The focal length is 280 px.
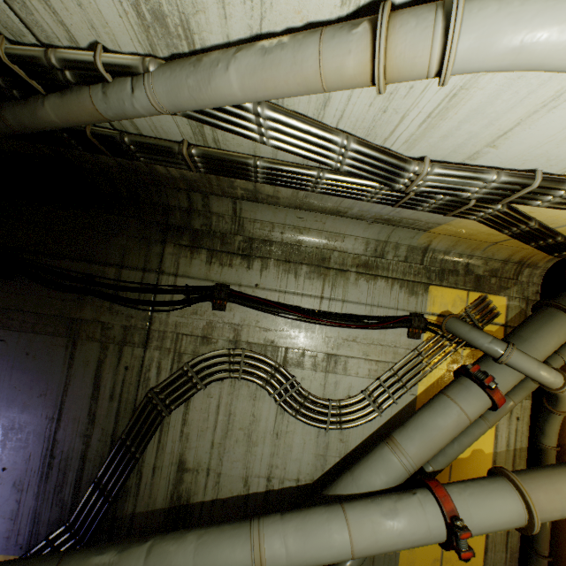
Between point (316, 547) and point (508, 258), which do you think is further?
point (508, 258)

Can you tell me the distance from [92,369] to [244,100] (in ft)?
13.7

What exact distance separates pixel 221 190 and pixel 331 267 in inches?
76.7

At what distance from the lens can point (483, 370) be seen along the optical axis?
3.80 meters

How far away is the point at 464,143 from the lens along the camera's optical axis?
2053mm

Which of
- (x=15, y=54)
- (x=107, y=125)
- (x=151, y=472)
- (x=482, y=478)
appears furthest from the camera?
(x=151, y=472)

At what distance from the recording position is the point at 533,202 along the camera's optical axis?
8.16 ft

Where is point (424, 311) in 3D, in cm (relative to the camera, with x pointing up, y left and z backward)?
(-45, -221, -444)

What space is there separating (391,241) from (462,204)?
1589mm

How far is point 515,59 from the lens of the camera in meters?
1.09

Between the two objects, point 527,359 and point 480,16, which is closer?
point 480,16

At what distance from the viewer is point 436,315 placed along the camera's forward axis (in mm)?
4453

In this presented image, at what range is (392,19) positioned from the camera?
3.77 feet

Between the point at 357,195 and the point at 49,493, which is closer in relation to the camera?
the point at 357,195

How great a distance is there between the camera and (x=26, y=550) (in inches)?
150

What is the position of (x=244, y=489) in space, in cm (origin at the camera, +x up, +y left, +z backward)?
(-297, 55, -407)

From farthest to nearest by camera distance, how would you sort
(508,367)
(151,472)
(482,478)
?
1. (151,472)
2. (508,367)
3. (482,478)

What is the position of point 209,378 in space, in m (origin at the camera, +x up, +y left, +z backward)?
(-1.38, 1.06, -4.06)

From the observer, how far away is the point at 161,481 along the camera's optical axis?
13.1 feet

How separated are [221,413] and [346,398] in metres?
1.86

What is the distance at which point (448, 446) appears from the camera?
3979mm

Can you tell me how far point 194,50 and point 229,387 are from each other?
3832mm

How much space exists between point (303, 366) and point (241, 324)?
3.69 ft
